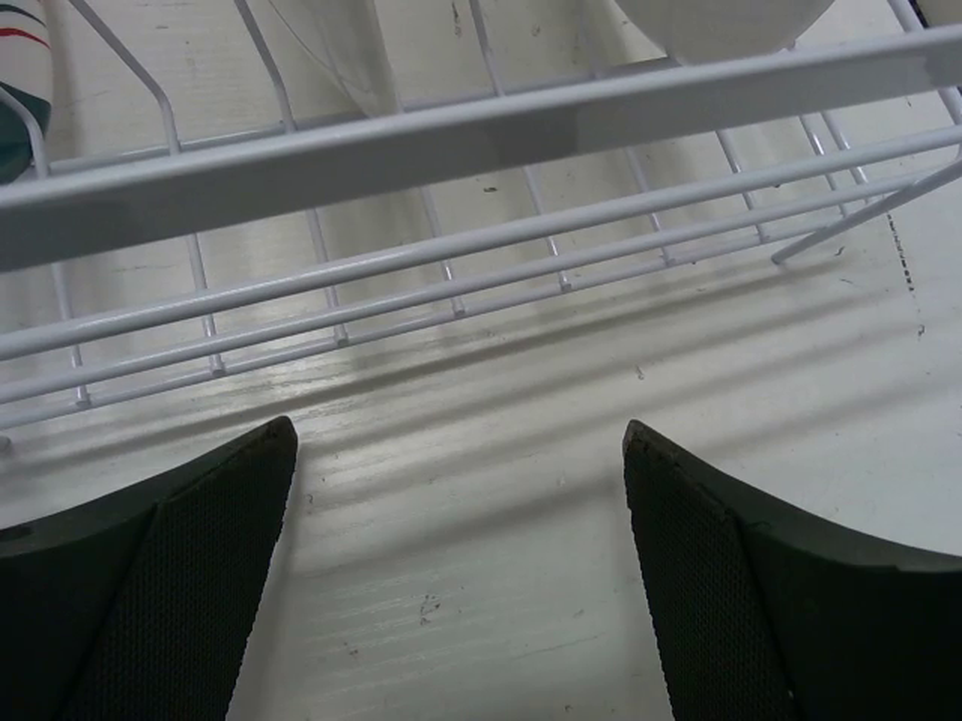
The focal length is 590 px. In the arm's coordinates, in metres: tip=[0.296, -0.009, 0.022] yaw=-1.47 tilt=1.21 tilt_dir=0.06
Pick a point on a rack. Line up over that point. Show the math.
Rack: at (78, 206)
Going straight down, the gripper lands at: (452, 444)
Error right in the image ≈ -0.050 m
Error up in the image ≈ 0.007 m
Image right, in the arm's axes = (cos(yaw), sin(yaw)) = (cos(-1.47), sin(-1.47)) = (0.101, -0.995)
Image up, in the arm's axes = (-sin(yaw), cos(yaw)) = (0.995, 0.101)
Move = error right · image right + error up · image up = -0.050 · (0.101, -0.995) + 0.007 · (0.995, 0.101) = (0.002, 0.050) m
Goal = tip + move = (0.296, -0.009) + (0.002, 0.050) = (0.298, 0.041) m
Length of the move = √(0.002² + 0.050²) = 0.050 m
Lined up before the move (within 0.02 m)? 0.050 ≥ 0.02, so no
